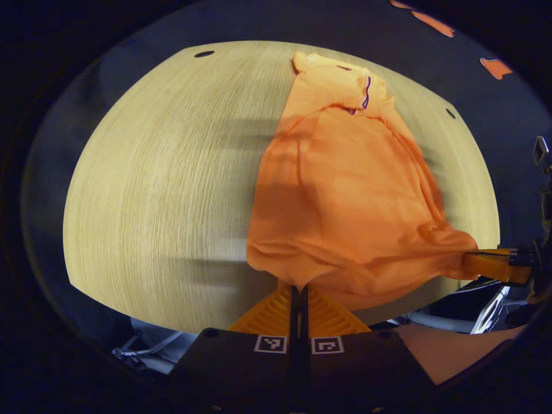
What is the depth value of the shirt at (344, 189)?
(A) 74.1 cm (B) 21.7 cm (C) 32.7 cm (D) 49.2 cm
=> (B) 21.7 cm
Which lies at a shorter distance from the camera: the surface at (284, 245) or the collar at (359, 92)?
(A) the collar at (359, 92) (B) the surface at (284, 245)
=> (B) the surface at (284, 245)
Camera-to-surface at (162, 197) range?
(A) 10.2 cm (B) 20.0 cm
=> (B) 20.0 cm
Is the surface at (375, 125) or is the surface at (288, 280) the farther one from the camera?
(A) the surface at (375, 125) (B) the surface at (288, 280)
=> (A) the surface at (375, 125)
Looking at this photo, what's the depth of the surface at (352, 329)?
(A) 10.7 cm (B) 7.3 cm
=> (B) 7.3 cm
